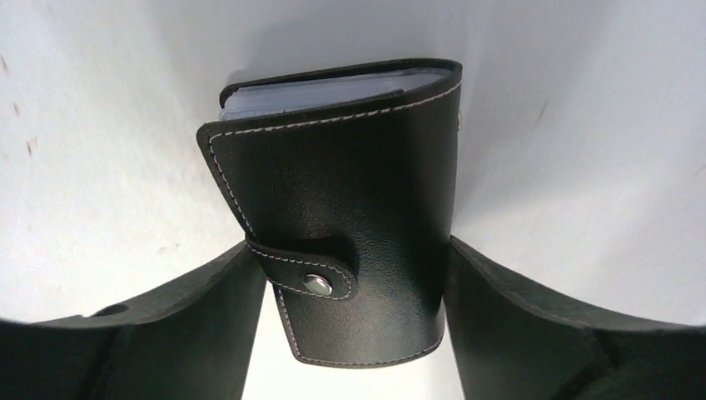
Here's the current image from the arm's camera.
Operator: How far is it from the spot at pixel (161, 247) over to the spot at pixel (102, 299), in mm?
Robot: 63 mm
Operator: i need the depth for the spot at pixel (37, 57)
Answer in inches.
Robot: 4.3 in
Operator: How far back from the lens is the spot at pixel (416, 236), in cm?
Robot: 11.2 cm
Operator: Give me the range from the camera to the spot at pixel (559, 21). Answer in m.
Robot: 0.101 m
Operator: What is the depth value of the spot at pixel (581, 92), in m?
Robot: 0.114 m
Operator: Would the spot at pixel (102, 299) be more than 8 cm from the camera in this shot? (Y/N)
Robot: Y
